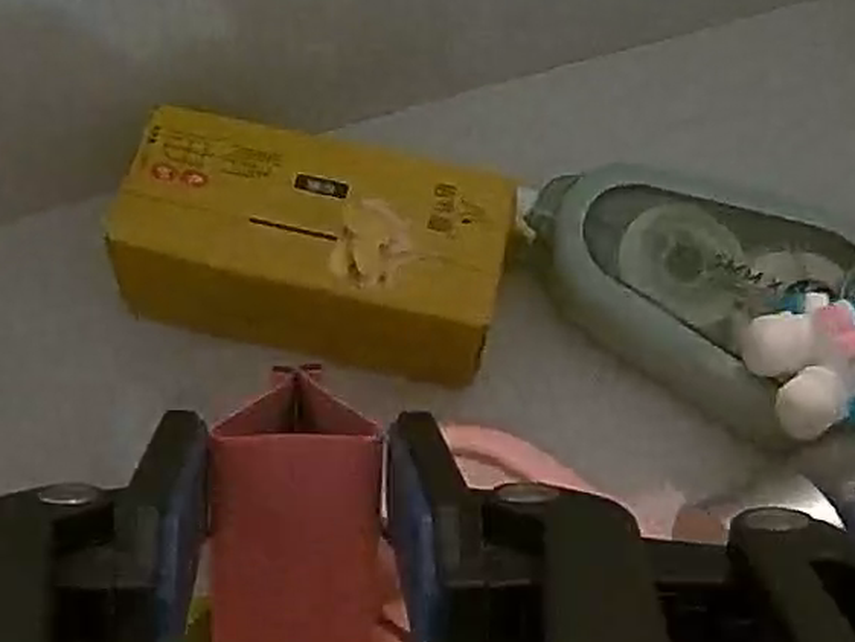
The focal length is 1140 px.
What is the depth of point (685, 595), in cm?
9.0
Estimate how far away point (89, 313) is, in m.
0.229
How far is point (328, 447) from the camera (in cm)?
13.6
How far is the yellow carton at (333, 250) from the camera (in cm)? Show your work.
True size ≈ 7.2 cm
Endpoints: (112, 202), (502, 287)
Size in the image = √((502 − 112)² + (287 − 202)²) = 399 px
Depth = focal length × true size / size in the image = 1140 × 7.2 / 399 = 20.6 cm
